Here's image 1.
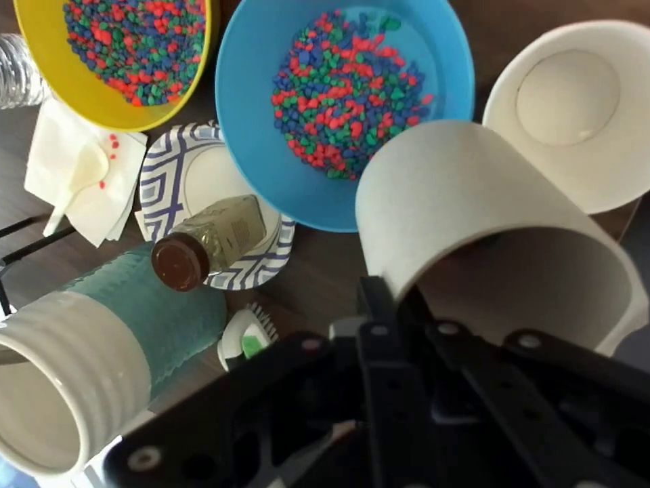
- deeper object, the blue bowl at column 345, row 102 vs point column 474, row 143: the blue bowl at column 345, row 102
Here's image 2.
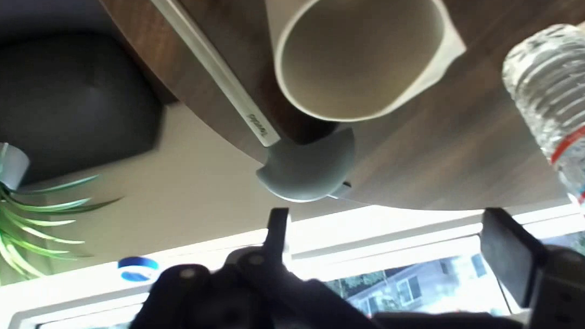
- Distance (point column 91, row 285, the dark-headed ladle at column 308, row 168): 93.3 cm
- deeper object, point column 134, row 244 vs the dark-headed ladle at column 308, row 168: point column 134, row 244
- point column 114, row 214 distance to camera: 99.5 cm
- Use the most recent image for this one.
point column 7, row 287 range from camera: 99.0 cm
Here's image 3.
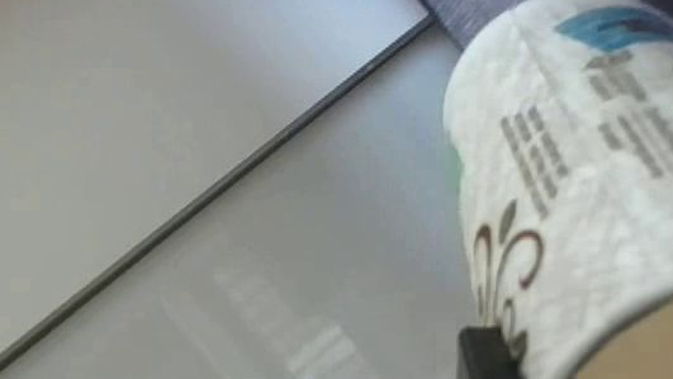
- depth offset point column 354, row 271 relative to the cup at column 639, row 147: 127.7 cm
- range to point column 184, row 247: 140.1 cm
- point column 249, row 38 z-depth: 149.2 cm
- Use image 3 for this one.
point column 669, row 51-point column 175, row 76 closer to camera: point column 669, row 51
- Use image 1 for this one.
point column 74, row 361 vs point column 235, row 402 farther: point column 74, row 361
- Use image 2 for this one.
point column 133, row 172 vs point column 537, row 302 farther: point column 133, row 172
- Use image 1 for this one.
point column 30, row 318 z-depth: 35.9 cm
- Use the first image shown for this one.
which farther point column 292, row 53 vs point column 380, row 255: point column 292, row 53
